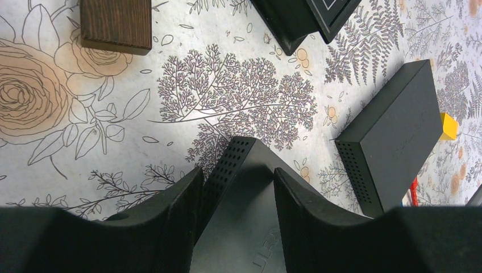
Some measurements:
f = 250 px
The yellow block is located 32.3 centimeters from the end effector's fingertips.
